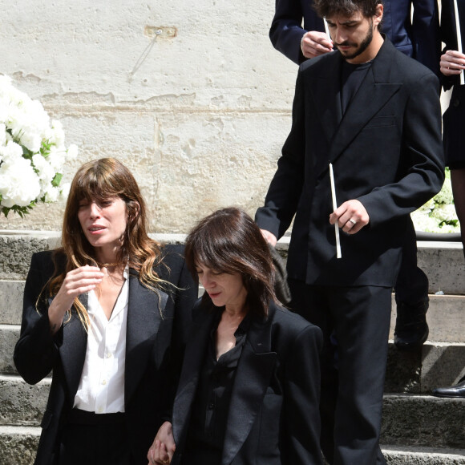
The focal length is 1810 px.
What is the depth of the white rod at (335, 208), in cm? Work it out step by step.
Edge pixels: (331, 163), (339, 259)
Real size ≈ 33.4 cm
Size in pixels = √((339 - 331)² + (259 - 163)²) = 96 px
Distance from the camera = focal length × real size / size in pixels = 1810 × 33.4 / 96 = 629.7 cm
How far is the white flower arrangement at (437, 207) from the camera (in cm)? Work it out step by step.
Edge pixels: (445, 167), (445, 233)
Real size ≈ 38.6 cm
Size in pixels = 233 - 167 = 66 px
Distance from the camera = focal length × real size / size in pixels = 1810 × 38.6 / 66 = 1058.6 cm
